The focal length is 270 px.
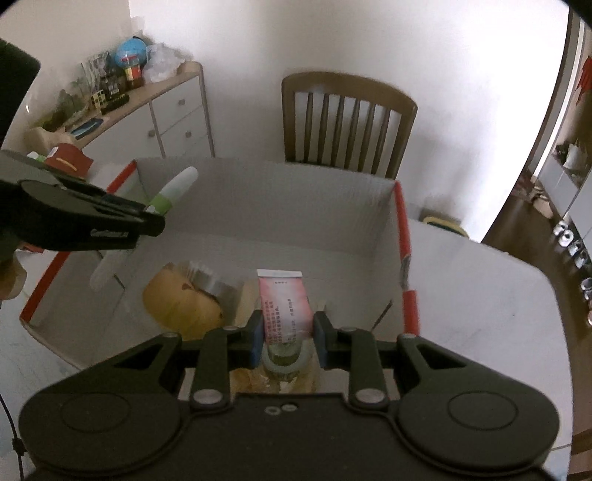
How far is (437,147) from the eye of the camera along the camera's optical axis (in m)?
0.856

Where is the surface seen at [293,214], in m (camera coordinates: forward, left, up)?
(0.282, -0.003, 0.039)

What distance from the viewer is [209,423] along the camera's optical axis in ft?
0.155

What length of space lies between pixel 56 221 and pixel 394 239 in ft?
0.728

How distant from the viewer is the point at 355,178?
0.771 ft

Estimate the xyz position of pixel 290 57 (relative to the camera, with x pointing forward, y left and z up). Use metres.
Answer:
(0.771, 0.000, 0.669)

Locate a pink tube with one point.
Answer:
[283,305]

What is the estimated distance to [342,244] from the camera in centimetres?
30.1

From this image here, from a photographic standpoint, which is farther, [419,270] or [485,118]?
[485,118]

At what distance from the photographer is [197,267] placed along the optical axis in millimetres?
263

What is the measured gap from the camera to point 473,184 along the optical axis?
90.3 centimetres

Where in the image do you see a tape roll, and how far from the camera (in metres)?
(209, 282), 0.238 metres

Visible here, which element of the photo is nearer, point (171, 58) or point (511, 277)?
point (511, 277)

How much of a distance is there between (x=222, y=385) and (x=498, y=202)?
49.42 inches

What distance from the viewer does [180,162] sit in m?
0.255

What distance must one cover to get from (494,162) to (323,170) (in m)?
0.972

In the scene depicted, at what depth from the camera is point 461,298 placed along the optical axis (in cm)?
27.4

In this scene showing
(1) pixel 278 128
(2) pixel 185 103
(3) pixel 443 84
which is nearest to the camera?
(3) pixel 443 84

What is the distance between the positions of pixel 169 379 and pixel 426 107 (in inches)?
39.59
